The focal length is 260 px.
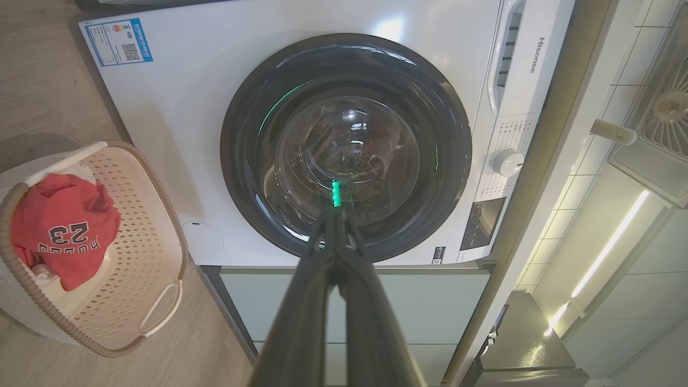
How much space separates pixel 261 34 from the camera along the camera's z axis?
430 mm

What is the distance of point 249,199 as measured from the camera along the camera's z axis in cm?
56.3

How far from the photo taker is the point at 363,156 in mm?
553

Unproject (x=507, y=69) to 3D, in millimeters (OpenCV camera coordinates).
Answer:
(269, -192, 425)

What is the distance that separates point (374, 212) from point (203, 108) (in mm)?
413

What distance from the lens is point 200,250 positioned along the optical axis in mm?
740

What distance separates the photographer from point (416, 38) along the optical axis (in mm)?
415

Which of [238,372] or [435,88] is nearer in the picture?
[435,88]

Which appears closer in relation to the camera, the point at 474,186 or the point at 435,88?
the point at 435,88

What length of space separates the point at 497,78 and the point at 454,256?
43.4 cm

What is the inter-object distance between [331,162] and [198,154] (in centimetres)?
28.8

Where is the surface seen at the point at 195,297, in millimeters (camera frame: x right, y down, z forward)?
(-461, 349, 816)

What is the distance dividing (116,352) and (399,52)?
1.958 ft

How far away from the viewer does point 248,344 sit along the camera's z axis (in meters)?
1.08

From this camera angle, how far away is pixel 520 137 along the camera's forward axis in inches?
19.30

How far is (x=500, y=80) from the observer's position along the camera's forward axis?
0.44 m

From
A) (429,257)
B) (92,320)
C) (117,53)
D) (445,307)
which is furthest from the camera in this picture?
(445,307)

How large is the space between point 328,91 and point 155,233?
0.44 metres

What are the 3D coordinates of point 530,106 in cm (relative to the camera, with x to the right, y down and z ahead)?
(33.1, -14.0, 45.7)

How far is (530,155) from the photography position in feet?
1.79

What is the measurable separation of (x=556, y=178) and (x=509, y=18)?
31.7 centimetres

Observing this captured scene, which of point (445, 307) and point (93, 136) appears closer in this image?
point (93, 136)

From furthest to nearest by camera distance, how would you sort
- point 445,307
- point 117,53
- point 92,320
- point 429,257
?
point 445,307
point 429,257
point 117,53
point 92,320
